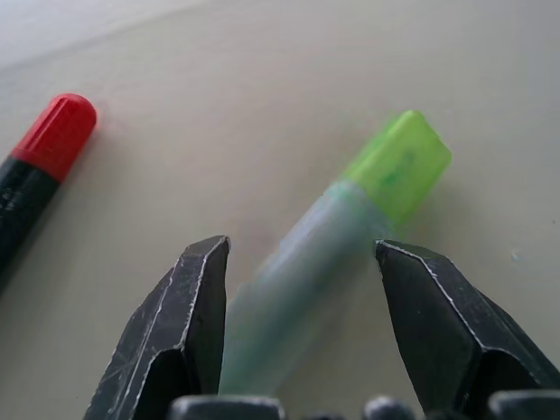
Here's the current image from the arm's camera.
Operator: Determine whether the highlighter @ (353, 228) is located at a distance greater than 50 millimeters from the camera. (Y/N)
Robot: Y
Operator: Determine whether point (340, 189) is located at a distance greater than 300 millimeters from the camera. (Y/N)
Robot: N
Operator: Determine whether point (211, 193) is located at a distance greater than 70 millimeters from the camera. (Y/N)
Robot: Y
Operator: Determine whether point (31, 197) is located at a distance greater than 70 millimeters from the camera. (Y/N)
Robot: Y
Operator: Determine whether point (31, 187) is located at a distance greater than 50 millimeters from the camera. (Y/N)
Robot: Y
Operator: Determine whether point (392, 256) is located at a distance greater than 67 millimeters from the camera. (Y/N)
Robot: Y
Operator: What depth does the camera see point (424, 259) at? Tell me briefly.
Robot: About 79 millimeters from the camera.
